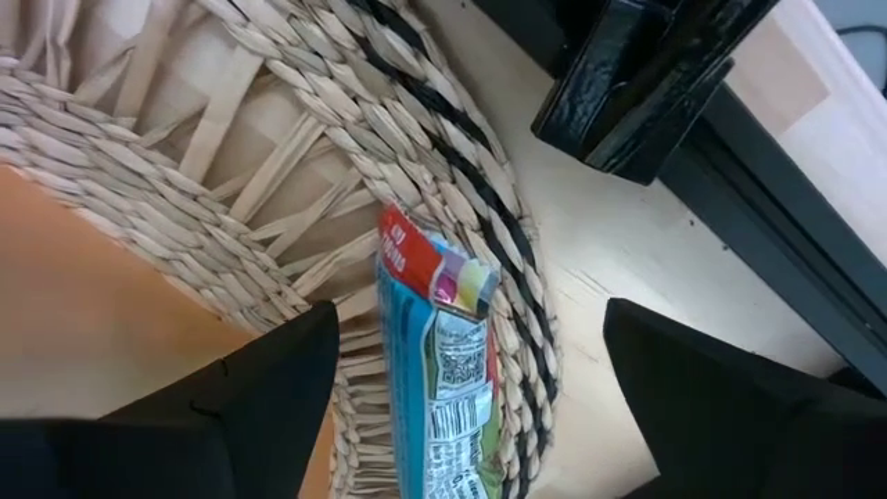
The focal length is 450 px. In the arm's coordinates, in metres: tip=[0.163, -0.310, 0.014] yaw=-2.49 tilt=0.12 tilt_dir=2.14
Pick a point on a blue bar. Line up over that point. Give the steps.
Blue bar: at (441, 374)
Spot straight below the gripper: (484, 322)
Offset right in the image ≈ -0.010 m
Offset up in the image ≈ -0.003 m
Image right, in the arm's axes = (cos(yaw), sin(yaw)) = (cos(-2.49), sin(-2.49)) = (-0.795, -0.606)
Image up, in the arm's axes = (-sin(yaw), cos(yaw)) = (0.606, -0.795)
Move = offset right × image right + offset up × image up = -0.010 × (-0.795, -0.606) + (-0.003) × (0.606, -0.795) = (0.006, 0.008) m
New position = tip + move = (0.163, -0.310) + (0.006, 0.008) = (0.169, -0.302) m
Length of the move = √(0.006² + 0.008²) = 0.010 m
Lined up already (within 0.02 m)? 0.010 < 0.02, so yes
